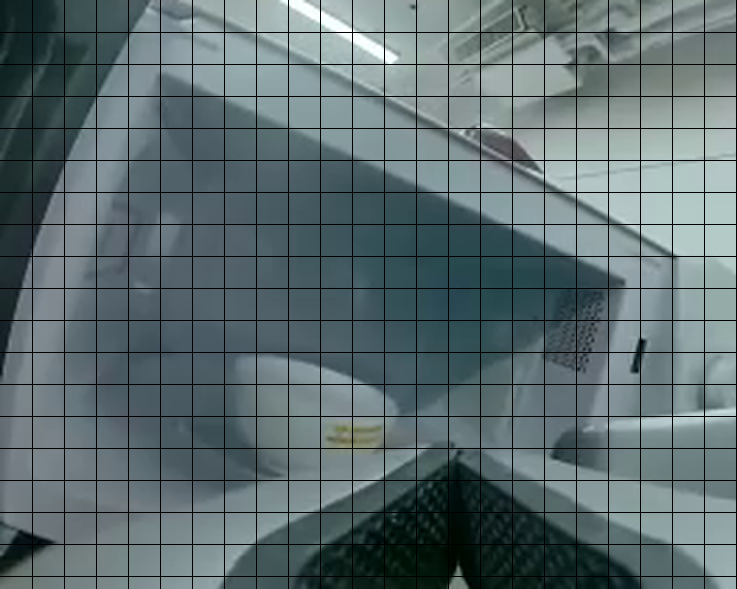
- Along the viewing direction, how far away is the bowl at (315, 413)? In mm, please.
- 210 mm
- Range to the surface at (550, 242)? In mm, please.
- 217 mm
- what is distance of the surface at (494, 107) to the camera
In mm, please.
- 3752 mm
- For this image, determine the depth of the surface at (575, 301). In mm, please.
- 275 mm
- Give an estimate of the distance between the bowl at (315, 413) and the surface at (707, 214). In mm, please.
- 2263 mm
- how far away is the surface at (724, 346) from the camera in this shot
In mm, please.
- 227 mm
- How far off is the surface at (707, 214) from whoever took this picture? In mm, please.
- 1647 mm
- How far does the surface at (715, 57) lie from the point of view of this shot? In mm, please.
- 1705 mm
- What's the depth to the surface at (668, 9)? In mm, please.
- 1598 mm
